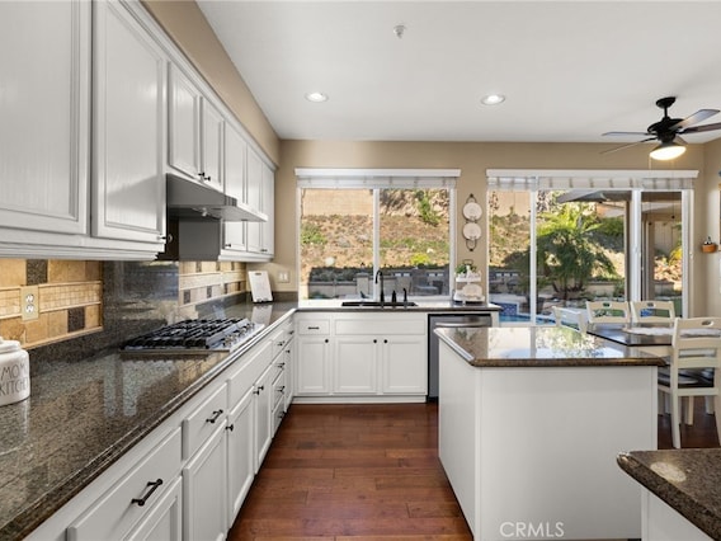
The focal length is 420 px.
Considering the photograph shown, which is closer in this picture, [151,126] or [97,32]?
[97,32]

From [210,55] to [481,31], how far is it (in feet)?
5.01

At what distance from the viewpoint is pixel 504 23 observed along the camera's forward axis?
2.30 m

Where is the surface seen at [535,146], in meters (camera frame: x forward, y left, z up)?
(4.48, -1.88, 1.33)

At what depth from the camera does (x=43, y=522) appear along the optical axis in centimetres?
72

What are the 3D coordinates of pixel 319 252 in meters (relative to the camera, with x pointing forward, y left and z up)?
(4.53, 0.45, 0.20)

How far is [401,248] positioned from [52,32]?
368 cm

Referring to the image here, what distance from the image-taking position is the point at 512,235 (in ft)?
15.0

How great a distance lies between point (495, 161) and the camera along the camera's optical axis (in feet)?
14.7

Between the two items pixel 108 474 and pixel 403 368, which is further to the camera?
pixel 403 368

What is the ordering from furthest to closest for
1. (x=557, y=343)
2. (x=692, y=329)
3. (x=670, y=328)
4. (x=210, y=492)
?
(x=670, y=328), (x=692, y=329), (x=557, y=343), (x=210, y=492)

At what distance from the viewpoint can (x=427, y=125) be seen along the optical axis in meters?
3.94

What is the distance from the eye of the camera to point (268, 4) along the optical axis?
2.14 m

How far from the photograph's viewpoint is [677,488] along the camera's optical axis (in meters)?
0.70

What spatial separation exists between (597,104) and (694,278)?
2.46m

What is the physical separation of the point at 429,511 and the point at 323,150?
3.45 meters

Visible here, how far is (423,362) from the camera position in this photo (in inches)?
151

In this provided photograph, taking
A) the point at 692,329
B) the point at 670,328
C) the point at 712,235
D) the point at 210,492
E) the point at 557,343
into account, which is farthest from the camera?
the point at 712,235

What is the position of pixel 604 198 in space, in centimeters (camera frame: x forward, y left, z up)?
(460, -270, 79)

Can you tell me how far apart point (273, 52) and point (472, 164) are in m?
2.56

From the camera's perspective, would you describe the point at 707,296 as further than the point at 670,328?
Yes

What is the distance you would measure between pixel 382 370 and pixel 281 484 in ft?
5.15

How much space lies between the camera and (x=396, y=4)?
214 centimetres
